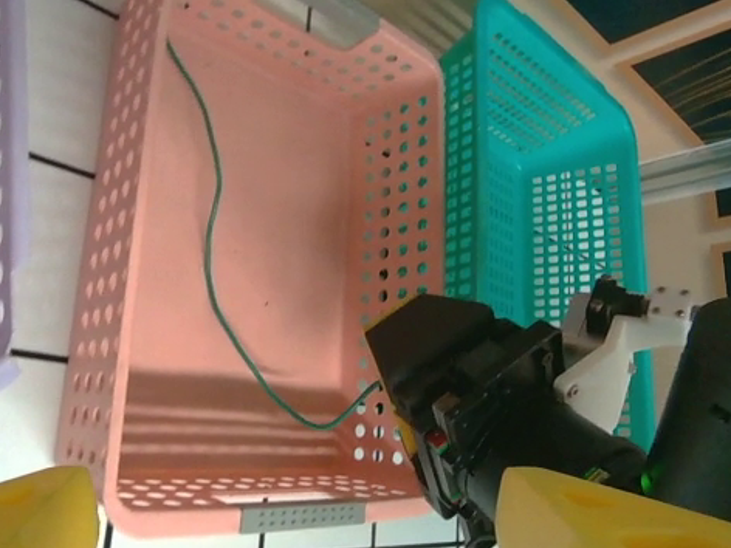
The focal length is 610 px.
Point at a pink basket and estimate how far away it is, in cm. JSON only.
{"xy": [327, 126], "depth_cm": 45.3}
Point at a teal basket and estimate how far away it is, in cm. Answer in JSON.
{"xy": [544, 200], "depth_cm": 61.0}
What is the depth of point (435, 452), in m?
0.25
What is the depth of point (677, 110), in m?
0.64
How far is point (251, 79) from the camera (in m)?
0.41
